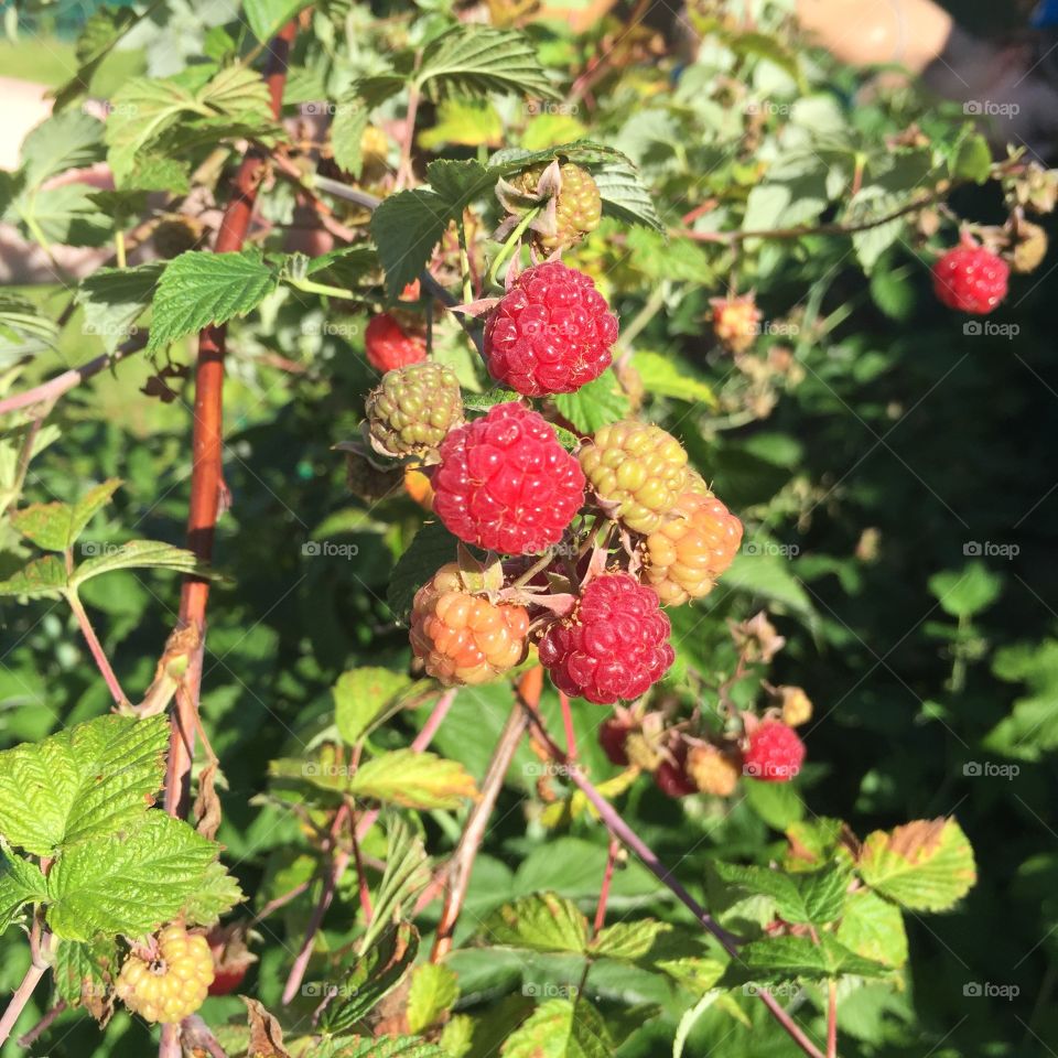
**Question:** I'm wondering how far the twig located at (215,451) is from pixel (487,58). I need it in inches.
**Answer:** Straight line: 3.4 inches.

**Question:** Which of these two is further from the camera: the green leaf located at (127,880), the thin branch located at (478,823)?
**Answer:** The thin branch is the more distant one.

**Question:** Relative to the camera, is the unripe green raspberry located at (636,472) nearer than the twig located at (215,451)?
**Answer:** yes

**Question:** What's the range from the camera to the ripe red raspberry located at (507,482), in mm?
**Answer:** Looks like 174 millimeters.

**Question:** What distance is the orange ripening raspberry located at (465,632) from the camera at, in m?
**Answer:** 0.184 meters from the camera.

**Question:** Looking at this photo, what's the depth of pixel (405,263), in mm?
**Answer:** Estimated at 215 millimeters.

